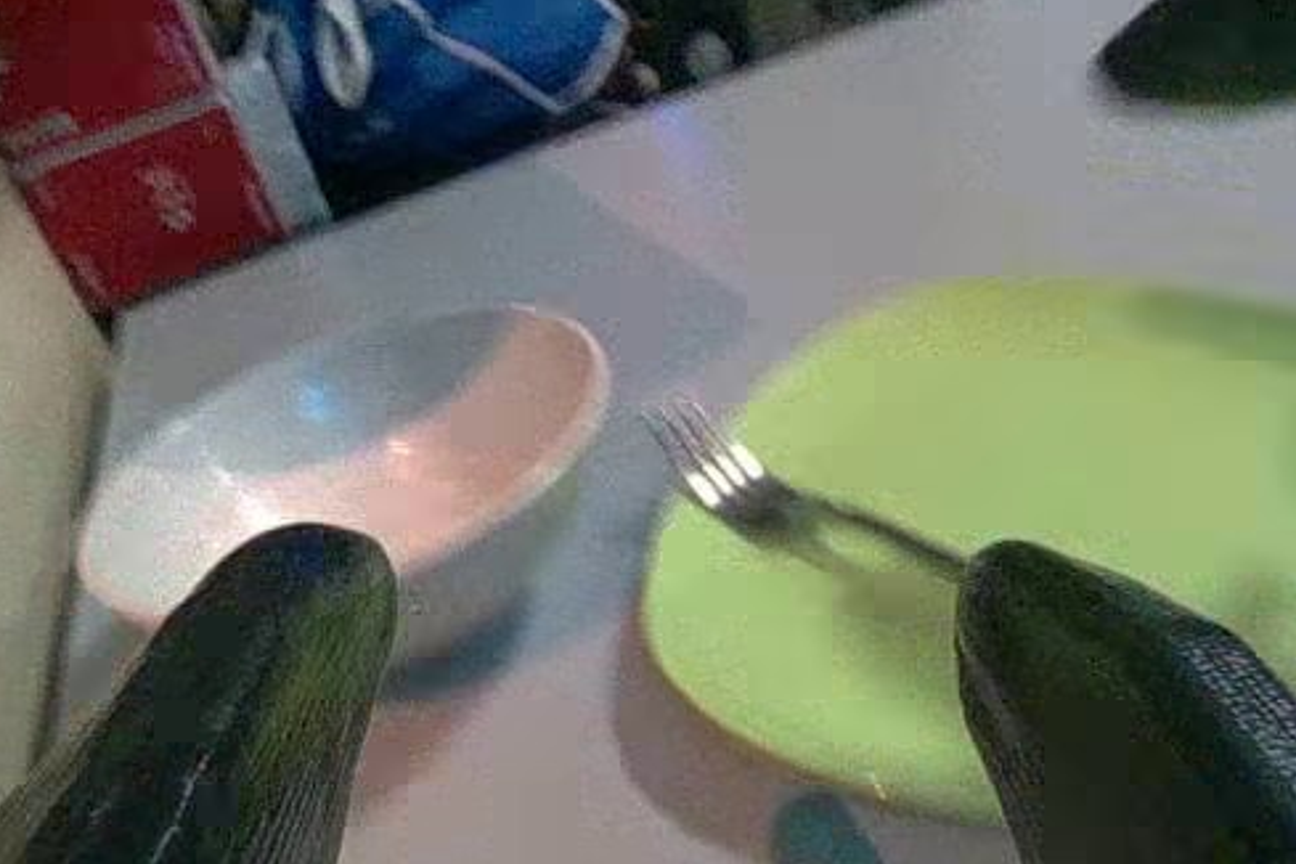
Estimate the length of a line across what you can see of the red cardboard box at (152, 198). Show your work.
Real size ≈ 14.4 cm
Edges: (51, 242), (251, 156)
Size in pixels = √((251 - 51)² + (242 - 156)²) = 218 px
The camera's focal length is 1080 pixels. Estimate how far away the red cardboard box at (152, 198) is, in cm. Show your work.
Depth = focal length × real size / size in pixels = 1080 × 14.4 / 218 = 71.3 cm
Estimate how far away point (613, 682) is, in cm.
29.4
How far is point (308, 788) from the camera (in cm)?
8.0
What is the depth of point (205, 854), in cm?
6.1
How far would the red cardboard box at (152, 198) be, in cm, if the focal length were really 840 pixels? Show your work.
Depth = focal length × real size / size in pixels = 840 × 14.4 / 218 = 55.5 cm
